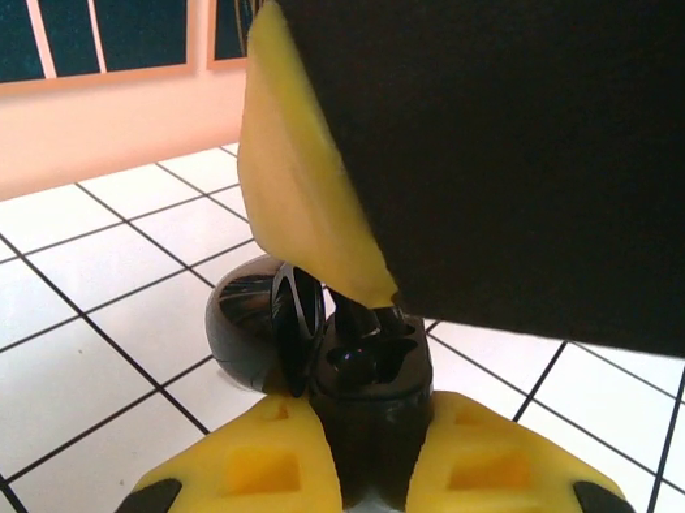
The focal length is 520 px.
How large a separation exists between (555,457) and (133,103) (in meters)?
0.63

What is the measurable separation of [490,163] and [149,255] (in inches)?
18.85

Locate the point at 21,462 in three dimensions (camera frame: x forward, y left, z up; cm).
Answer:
(30.4, 18.6, -11.9)

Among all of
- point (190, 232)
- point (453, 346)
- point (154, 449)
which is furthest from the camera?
point (190, 232)

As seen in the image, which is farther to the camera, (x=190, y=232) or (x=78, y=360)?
(x=190, y=232)

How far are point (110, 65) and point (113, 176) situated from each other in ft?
0.40

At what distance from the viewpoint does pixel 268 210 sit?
0.07 m

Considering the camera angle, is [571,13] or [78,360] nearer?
[571,13]

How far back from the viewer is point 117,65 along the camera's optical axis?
55.7 cm

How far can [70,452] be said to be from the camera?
12.37 inches

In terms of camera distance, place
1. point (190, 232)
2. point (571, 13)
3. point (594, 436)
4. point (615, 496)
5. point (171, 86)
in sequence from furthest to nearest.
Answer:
point (171, 86) → point (190, 232) → point (594, 436) → point (615, 496) → point (571, 13)

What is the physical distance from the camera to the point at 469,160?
4.5cm

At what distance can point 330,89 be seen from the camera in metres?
0.05

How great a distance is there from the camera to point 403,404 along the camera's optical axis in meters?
0.08

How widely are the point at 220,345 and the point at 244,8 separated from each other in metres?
0.67

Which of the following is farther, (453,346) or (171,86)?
(171,86)

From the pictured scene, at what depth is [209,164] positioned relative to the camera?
0.66 m

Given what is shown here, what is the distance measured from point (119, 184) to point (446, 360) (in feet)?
1.33

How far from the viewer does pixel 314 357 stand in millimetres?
91

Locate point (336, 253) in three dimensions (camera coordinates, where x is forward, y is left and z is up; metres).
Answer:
(0.058, 0.001, 0.000)

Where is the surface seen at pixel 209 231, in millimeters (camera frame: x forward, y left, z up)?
(534, 137, 26)

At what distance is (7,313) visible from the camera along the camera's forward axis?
39.6 cm

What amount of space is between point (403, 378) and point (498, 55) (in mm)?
56
